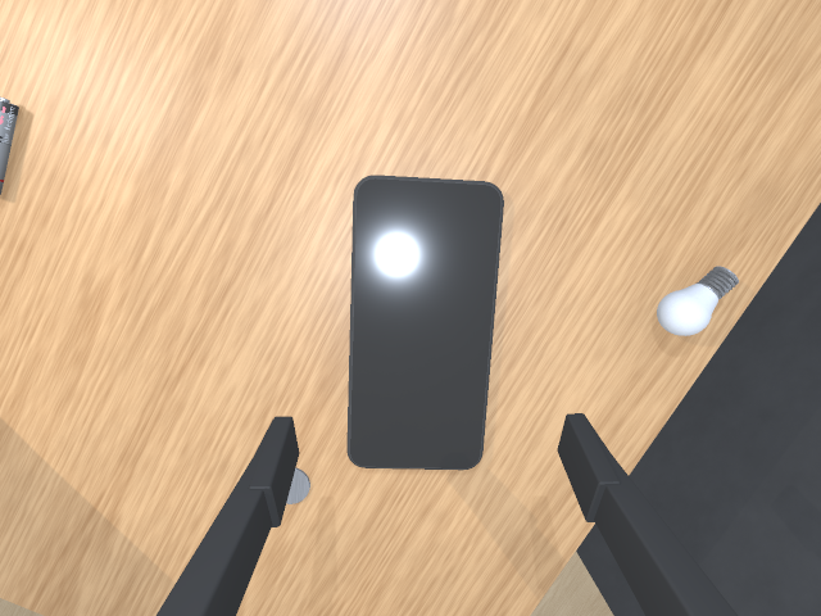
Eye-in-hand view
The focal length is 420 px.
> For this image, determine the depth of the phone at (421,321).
about 22.3 cm
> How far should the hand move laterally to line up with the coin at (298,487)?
7.1 cm to the left
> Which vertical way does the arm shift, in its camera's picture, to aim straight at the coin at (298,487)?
down
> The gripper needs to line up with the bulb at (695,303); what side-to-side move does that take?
13.9 cm to the right
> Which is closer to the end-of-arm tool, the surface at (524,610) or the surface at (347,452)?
the surface at (347,452)
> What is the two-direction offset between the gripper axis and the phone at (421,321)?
0.0 cm to the left / 0.4 cm up
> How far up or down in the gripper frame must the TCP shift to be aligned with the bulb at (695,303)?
1.7 cm up
